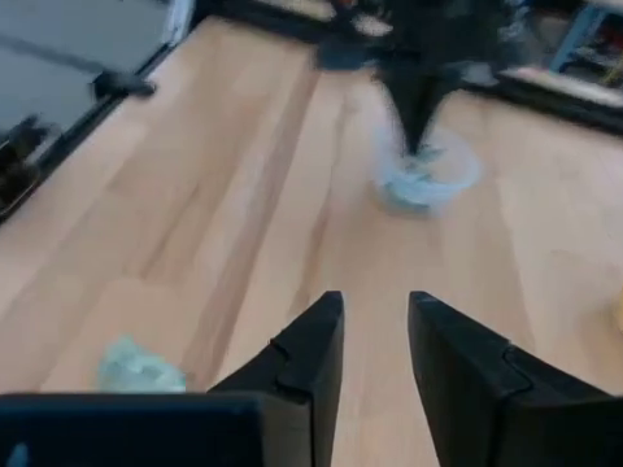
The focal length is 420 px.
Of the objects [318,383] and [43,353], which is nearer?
[318,383]

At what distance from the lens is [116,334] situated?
0.275 m

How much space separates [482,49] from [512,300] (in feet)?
0.690

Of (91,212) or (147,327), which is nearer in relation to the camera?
(147,327)

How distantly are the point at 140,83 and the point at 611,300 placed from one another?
0.529 meters

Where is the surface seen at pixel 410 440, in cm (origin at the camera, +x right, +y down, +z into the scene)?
(6.4, 13.3, 26.2)

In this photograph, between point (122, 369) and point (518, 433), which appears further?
point (122, 369)

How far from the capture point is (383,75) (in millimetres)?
350

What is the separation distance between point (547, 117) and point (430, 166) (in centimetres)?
36.4

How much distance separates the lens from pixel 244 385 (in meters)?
0.060

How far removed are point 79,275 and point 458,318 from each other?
28.6cm

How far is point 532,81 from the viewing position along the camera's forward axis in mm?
671

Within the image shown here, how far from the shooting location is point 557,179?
0.514m

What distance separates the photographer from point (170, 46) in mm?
542

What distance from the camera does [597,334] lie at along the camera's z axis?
1.156ft

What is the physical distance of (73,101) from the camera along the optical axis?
432 mm

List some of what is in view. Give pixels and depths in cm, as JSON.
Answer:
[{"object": "packet", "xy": [139, 366], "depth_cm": 26.0}]

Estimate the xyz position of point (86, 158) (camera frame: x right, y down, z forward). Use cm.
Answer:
(-19.6, -6.5, 37.6)
